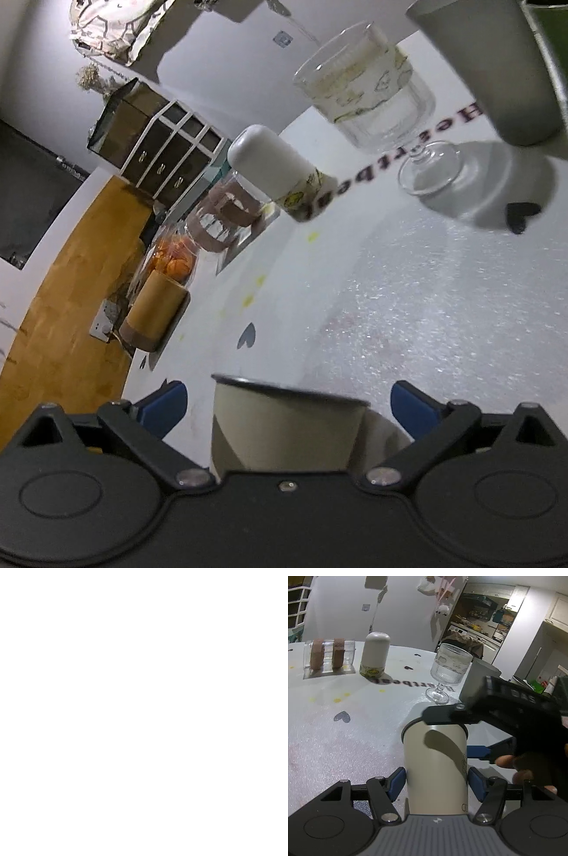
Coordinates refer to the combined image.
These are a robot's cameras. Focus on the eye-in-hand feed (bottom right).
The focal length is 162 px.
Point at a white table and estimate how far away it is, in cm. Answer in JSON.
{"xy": [329, 748], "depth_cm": 17.7}
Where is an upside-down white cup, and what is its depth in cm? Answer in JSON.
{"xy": [375, 655], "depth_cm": 30.9}
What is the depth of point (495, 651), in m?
1.919
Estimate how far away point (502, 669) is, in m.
1.851
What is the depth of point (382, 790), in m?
0.085
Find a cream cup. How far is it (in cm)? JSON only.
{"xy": [435, 765], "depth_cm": 12.1}
